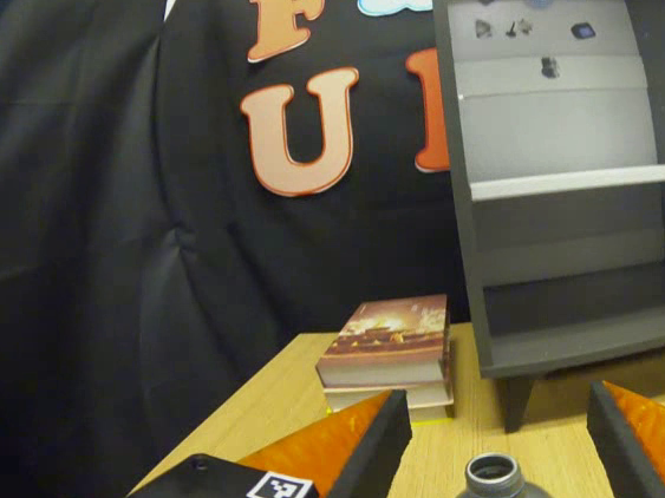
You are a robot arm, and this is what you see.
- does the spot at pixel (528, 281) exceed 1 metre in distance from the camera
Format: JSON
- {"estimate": false}
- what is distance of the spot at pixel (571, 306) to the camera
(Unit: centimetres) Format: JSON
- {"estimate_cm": 42.9}
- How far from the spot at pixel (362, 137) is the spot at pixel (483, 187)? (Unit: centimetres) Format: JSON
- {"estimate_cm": 55.3}
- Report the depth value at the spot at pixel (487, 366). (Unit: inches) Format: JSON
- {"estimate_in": 14.3}
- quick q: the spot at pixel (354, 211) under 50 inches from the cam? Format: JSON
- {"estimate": true}
